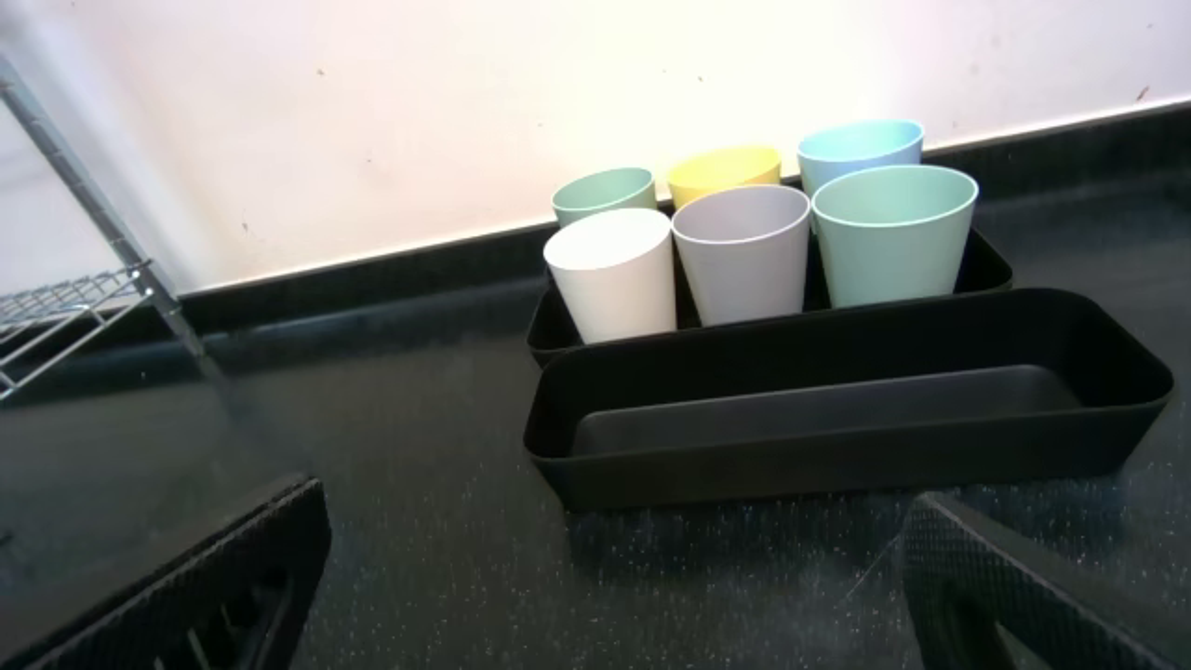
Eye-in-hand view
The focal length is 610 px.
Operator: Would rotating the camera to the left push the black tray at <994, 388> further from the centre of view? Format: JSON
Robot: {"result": "yes"}
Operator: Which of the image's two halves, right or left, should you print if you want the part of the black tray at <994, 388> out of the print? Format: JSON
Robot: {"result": "left"}
